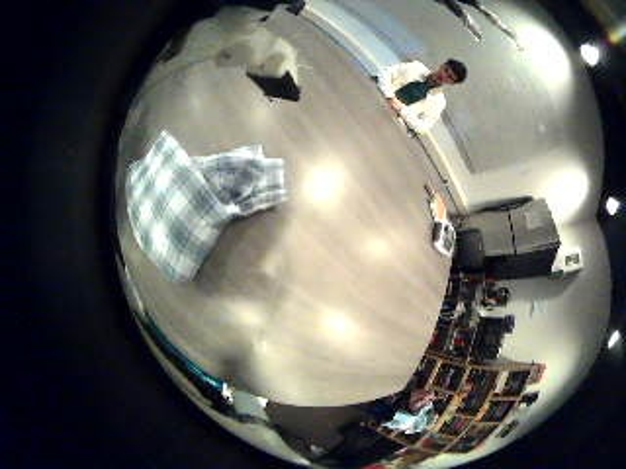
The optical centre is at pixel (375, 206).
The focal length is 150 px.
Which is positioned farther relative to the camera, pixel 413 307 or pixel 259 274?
pixel 413 307

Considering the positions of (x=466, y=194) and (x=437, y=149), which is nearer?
(x=437, y=149)

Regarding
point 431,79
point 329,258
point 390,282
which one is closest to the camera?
point 329,258

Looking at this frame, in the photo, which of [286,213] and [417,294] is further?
[417,294]

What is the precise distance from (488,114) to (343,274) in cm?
186.6

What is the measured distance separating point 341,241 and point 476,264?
5.031 feet

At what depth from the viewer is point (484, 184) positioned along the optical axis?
1673 millimetres

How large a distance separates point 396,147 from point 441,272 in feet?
2.12

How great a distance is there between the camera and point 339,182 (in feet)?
1.27

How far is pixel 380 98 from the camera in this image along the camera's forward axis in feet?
2.18

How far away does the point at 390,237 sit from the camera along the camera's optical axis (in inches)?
18.56

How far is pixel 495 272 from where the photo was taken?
156.9 cm

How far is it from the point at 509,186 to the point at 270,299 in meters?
2.37

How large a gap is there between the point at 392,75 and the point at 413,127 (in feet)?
1.60

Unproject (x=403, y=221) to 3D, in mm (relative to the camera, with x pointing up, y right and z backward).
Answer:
(-58, 106, -542)

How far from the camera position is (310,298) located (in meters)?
0.27

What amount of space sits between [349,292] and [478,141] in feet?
6.18

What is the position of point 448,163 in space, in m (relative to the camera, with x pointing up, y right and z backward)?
(0.565, 0.956, -1.751)

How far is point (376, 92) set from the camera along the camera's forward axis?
0.65 m

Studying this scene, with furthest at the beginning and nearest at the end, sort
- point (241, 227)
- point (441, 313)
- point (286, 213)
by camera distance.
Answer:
point (441, 313)
point (286, 213)
point (241, 227)

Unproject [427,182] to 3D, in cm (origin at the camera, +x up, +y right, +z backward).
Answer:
(12.9, 28.0, -76.3)

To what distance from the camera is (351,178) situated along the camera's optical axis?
16.47 inches

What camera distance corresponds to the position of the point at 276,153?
28.5cm
